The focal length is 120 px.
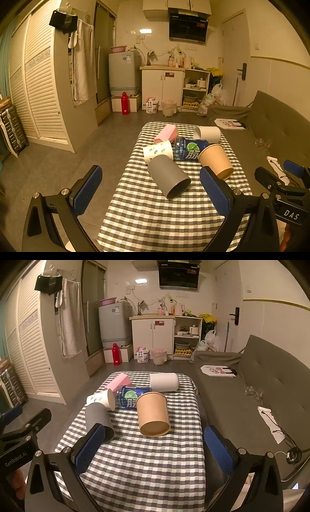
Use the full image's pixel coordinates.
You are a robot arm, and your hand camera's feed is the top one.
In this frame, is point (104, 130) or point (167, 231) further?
point (104, 130)

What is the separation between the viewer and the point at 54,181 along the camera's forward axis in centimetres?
75.7

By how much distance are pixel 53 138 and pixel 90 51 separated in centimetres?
117.3

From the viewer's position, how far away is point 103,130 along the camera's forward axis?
1.559m

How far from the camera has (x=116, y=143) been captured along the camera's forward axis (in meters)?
1.309

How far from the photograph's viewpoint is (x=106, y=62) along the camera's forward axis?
1.667m

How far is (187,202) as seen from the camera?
24.4cm

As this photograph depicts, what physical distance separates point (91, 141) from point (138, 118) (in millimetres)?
853

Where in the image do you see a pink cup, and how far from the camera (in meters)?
(166, 133), 0.420 meters

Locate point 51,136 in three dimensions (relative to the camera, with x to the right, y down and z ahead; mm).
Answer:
(-1218, 47, 1103)

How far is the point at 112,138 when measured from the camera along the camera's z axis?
54.79 inches

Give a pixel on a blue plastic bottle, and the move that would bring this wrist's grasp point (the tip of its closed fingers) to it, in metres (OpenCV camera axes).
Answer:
(189, 149), offset (0.116, 0.016, 0.212)

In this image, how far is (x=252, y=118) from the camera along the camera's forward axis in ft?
3.071

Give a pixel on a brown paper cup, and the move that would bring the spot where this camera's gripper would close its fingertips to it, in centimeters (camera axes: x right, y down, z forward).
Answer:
(216, 161), offset (17.3, 4.0, 14.3)

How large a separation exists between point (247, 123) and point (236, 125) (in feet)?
0.636

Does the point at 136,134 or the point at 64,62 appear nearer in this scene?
the point at 64,62

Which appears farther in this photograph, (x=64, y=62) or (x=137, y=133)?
(x=137, y=133)

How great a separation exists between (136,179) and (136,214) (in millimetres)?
104

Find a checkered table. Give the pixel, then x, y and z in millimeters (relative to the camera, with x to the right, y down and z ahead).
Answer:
[155,213], at (10, 180, 222)

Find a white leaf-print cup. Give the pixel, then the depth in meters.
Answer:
[158,151], 0.331 meters

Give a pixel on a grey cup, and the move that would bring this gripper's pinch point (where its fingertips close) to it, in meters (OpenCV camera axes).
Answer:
(168, 178), offset (0.039, 0.064, 0.111)

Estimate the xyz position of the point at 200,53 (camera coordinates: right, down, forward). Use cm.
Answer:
(100.8, -159.1, 184.9)

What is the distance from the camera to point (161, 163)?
281 mm
